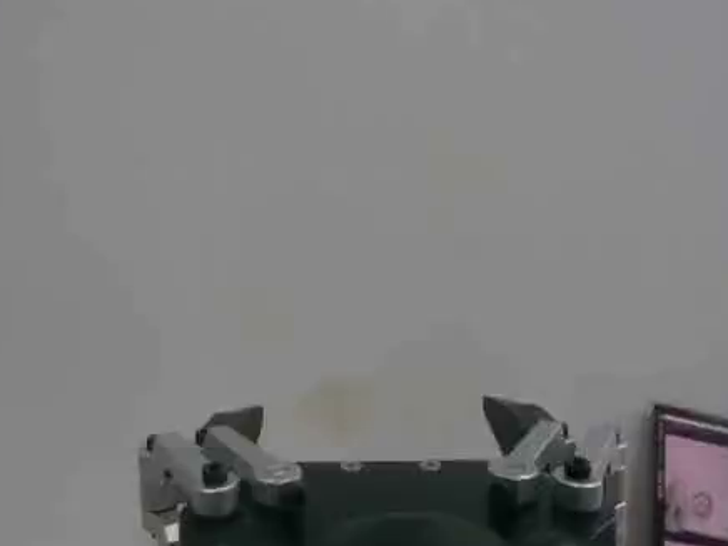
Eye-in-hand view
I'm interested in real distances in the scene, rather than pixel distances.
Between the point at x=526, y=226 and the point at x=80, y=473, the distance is 60.4 centimeters.
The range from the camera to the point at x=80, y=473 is 59.7 centimeters.
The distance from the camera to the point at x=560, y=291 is 69.8 centimeters.
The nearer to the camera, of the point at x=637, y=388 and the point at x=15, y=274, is the point at x=15, y=274.
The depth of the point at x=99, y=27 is 62.0 centimeters.
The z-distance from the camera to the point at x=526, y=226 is 69.3 centimeters.
